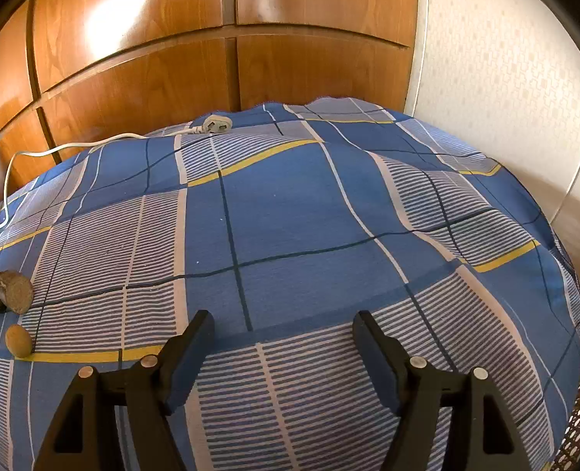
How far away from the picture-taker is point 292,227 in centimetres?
17.1

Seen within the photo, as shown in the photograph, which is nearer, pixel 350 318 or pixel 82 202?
pixel 350 318

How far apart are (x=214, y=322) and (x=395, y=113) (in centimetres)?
45.1

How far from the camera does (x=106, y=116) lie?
29.3cm

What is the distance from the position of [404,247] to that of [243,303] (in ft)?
0.385

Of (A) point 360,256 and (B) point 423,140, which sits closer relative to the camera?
(A) point 360,256

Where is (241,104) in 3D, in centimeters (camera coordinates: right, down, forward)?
(-8.6, -24.3, 38.6)

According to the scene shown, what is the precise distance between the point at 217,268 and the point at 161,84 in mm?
369

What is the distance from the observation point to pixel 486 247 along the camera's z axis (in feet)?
0.510

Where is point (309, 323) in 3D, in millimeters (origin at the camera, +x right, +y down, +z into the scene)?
(10, 46, 119)

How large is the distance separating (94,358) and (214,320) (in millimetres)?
85

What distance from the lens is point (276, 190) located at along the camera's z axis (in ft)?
0.652

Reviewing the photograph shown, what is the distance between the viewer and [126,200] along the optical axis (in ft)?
0.639

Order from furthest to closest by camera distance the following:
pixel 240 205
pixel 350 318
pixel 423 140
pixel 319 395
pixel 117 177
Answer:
pixel 423 140, pixel 117 177, pixel 240 205, pixel 350 318, pixel 319 395

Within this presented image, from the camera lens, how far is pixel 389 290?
133 mm

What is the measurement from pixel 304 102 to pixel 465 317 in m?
0.443

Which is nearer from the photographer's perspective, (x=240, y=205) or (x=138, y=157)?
(x=240, y=205)

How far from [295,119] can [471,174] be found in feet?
0.911

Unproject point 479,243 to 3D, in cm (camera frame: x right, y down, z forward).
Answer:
(16.5, 0.4, 15.8)

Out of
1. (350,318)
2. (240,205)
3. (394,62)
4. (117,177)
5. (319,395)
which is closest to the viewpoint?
(319,395)

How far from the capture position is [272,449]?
0.231 ft

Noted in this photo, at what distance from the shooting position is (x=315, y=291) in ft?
0.439

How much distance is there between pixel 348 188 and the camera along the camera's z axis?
19.3 cm
